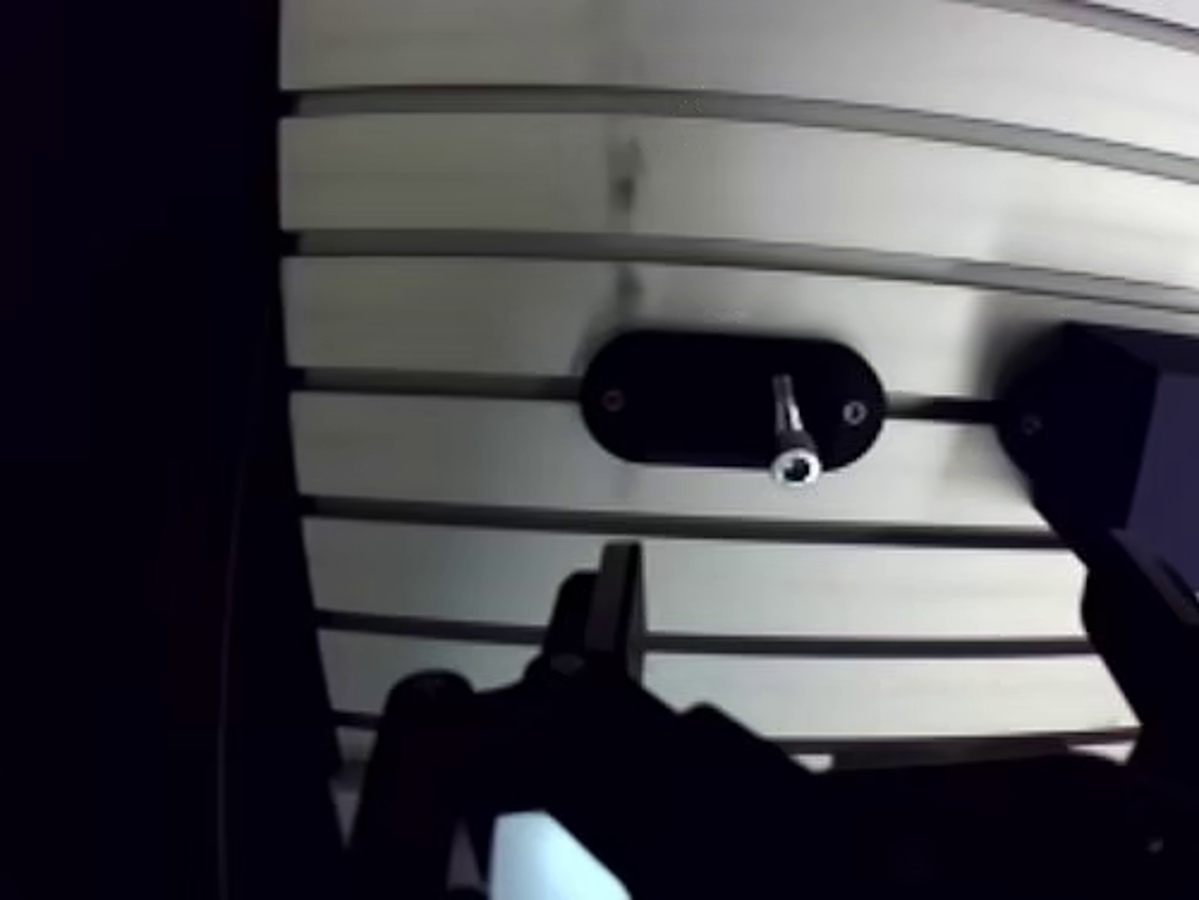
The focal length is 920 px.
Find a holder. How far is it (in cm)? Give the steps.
Position in the image: (678, 396)
Edges: (577, 392), (887, 418)
Size in pixels = √((887 - 577)² + (418 - 392)²) = 311 px
Real size ≈ 10.7 cm
Depth = focal length · real size / size in pixels = 920 · 10.7 / 311 = 31.7 cm
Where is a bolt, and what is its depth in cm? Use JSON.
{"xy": [788, 436], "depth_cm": 27.5}
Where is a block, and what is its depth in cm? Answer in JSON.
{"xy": [1169, 451], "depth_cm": 25.8}
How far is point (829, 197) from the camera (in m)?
0.298
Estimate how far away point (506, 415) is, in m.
0.320
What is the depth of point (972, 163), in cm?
29.5
